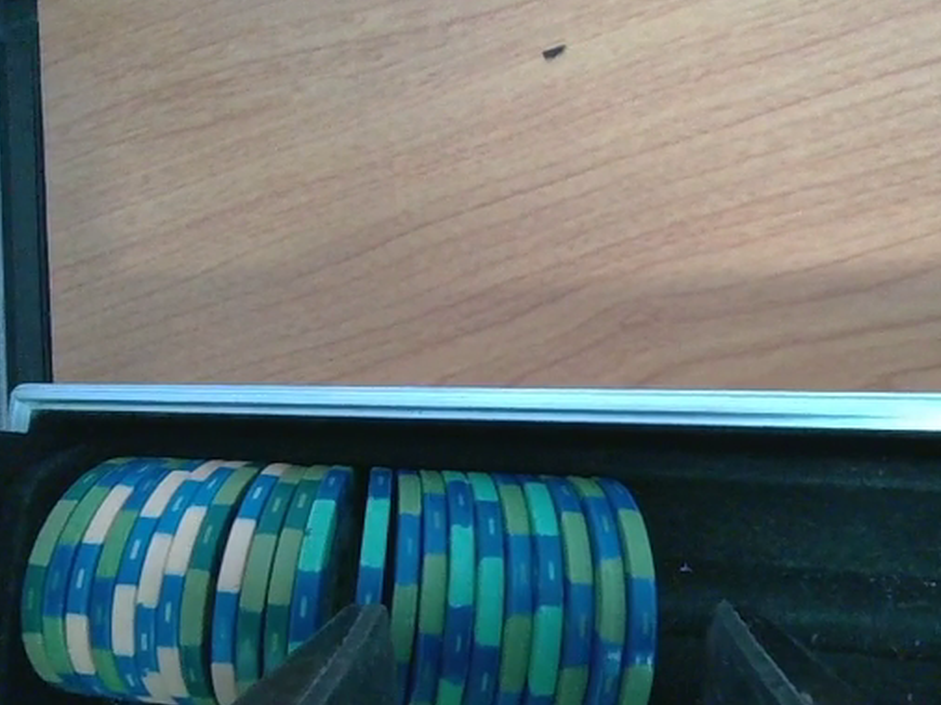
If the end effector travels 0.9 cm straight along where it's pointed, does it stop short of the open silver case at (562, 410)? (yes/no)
yes
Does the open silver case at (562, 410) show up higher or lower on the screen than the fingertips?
higher
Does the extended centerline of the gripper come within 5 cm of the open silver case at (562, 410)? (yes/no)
yes
